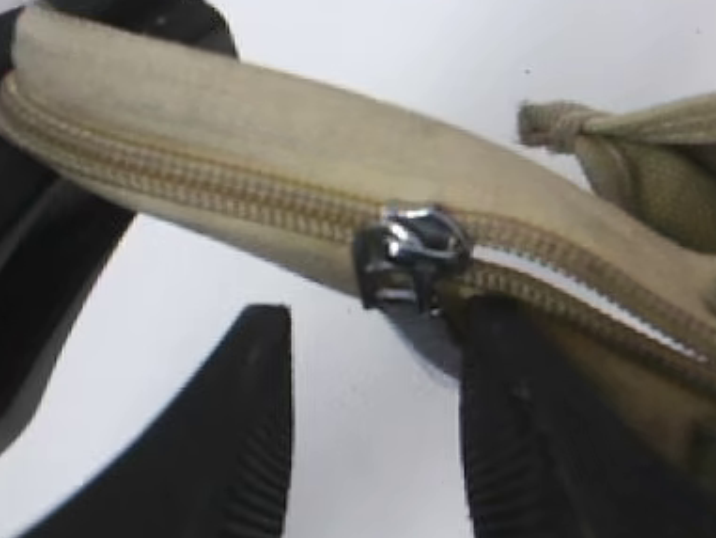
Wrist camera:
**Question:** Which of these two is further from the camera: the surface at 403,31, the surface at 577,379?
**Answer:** The surface at 403,31

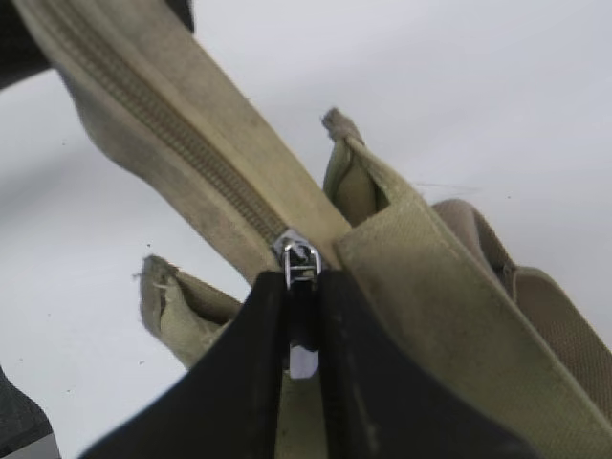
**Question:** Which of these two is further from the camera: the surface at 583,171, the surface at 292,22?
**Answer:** The surface at 292,22

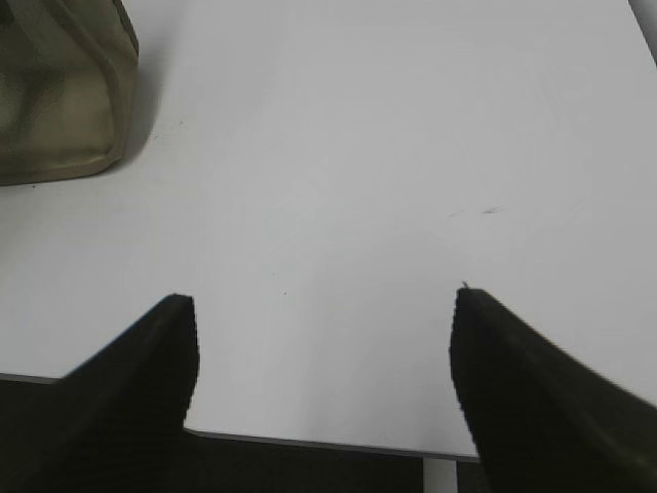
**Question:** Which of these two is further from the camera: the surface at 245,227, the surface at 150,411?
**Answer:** The surface at 245,227

